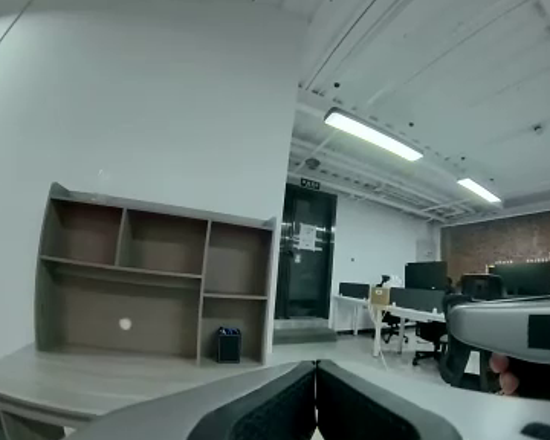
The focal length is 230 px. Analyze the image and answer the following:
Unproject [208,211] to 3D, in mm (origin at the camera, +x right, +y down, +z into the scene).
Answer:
(-280, -38, 980)

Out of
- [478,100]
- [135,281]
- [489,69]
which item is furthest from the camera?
[478,100]

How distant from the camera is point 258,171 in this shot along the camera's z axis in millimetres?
1099

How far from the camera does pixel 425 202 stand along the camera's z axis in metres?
4.378

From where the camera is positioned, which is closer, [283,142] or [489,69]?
[283,142]

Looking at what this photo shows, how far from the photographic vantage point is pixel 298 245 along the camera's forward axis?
4.112 meters

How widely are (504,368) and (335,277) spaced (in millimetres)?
4170

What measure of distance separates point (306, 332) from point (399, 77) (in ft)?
11.857

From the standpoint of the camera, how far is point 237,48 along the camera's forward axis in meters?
1.213

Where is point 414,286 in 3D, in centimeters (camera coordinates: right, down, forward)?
(168.6, 78.6, 239.7)

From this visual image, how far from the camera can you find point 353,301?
3.321m

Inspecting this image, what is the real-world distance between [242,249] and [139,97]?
86.6 cm

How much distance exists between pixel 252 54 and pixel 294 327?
3.700 m

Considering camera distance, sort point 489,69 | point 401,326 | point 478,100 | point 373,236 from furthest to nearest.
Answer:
point 373,236 > point 401,326 > point 478,100 > point 489,69

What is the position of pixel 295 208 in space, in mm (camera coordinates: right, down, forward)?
(370, -214, 4227)

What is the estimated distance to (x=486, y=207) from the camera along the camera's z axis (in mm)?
3846

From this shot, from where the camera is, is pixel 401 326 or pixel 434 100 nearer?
pixel 434 100

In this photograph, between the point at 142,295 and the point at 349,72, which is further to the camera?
the point at 349,72

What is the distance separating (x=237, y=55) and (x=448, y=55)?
1.665 meters

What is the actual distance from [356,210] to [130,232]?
4222mm

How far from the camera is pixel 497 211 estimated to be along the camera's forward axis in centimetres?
368.4

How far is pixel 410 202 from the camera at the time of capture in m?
4.542

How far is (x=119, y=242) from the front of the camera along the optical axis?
2.413 ft
